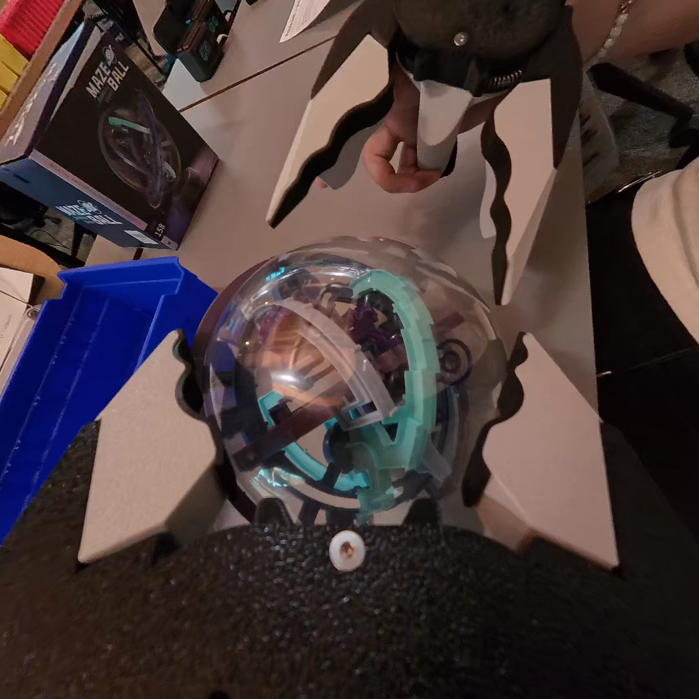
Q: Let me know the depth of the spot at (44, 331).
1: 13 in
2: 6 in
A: 1
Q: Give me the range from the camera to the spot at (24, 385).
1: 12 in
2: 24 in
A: 1
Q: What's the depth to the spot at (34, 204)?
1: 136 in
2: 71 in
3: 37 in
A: 2
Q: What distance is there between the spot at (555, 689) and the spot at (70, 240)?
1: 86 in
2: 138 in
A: 2
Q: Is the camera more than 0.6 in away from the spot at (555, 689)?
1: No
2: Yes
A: 2
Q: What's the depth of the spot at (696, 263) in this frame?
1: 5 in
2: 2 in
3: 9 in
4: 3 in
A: 3
